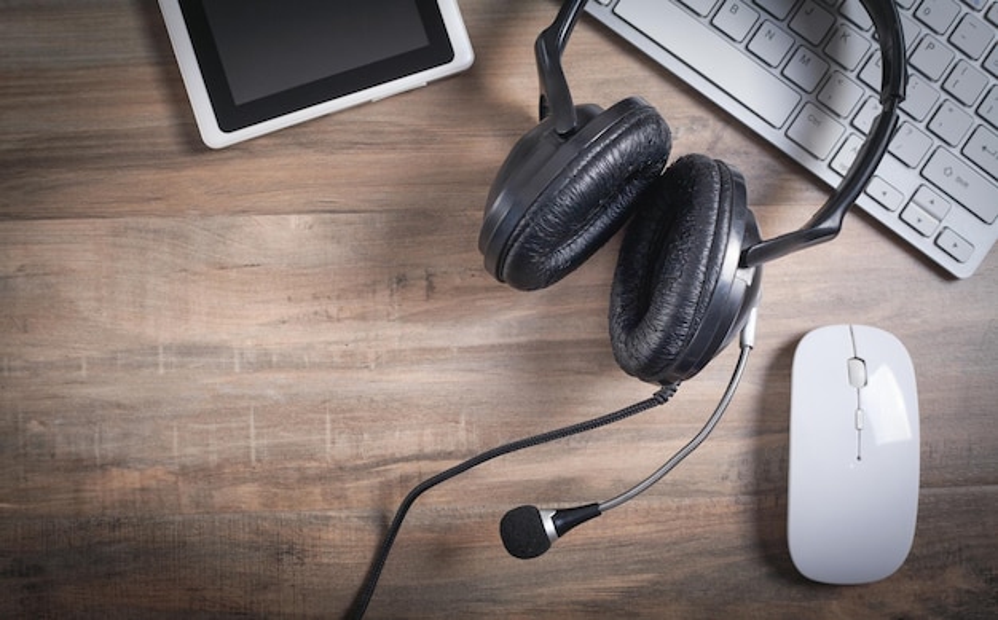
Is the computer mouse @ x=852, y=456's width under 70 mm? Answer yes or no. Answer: Yes
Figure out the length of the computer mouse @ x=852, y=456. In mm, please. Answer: I'd say 112 mm.
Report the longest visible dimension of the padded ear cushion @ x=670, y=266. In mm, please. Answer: Best guess, 91 mm.
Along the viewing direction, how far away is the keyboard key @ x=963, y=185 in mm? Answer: 603 mm.
